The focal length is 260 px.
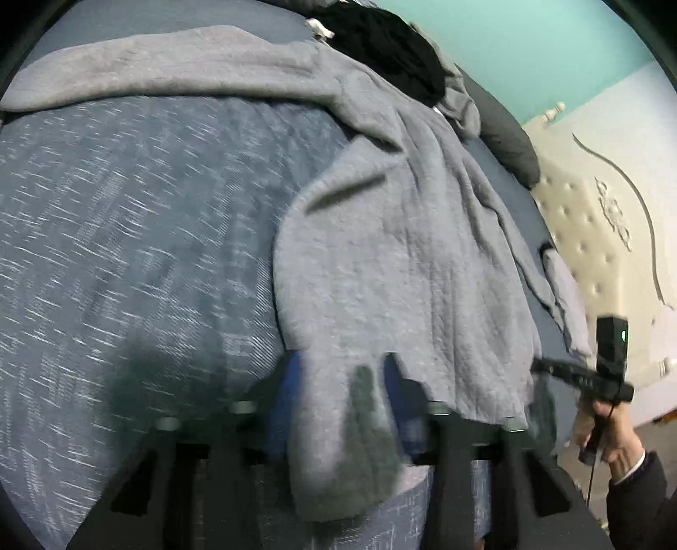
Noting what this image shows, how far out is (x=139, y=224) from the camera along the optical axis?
100 millimetres

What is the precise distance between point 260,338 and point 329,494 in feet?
0.28

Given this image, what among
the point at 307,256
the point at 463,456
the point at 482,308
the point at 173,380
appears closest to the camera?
the point at 463,456

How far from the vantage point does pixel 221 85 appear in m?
0.15

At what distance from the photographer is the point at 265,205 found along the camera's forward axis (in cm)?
15.5

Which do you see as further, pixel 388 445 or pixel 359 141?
pixel 359 141

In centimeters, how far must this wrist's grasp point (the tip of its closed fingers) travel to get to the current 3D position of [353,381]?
1.7

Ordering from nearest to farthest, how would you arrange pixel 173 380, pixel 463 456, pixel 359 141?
pixel 463 456 → pixel 173 380 → pixel 359 141

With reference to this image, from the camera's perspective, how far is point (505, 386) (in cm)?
18.2

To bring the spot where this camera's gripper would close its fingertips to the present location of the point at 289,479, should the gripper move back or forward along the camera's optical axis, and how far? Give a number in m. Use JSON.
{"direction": "back", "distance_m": 0.034}

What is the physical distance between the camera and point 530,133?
0.99 m

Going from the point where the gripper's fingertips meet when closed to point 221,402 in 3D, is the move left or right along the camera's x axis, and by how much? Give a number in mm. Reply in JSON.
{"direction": "left", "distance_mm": 51}

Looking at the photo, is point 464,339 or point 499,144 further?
point 499,144

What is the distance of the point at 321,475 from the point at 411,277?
150 mm

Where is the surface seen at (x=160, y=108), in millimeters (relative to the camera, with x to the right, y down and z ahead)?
(-129, -129, 120)

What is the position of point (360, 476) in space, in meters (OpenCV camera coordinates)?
(0.010, 0.096, 0.106)

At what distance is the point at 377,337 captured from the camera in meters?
0.16

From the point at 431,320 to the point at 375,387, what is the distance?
80 mm

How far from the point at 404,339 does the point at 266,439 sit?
0.400ft

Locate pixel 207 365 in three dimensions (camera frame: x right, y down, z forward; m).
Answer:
(-0.058, 0.034, 0.100)

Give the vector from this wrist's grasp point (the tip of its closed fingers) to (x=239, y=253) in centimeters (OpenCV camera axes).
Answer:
(-5.4, -5.2, 0.2)

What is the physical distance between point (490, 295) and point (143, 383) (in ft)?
1.07

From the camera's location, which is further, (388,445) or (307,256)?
(307,256)

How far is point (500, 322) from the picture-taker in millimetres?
258

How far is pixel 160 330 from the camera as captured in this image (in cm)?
9.2

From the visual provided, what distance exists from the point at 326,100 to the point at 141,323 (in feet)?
0.81

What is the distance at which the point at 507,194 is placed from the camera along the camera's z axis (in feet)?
2.32
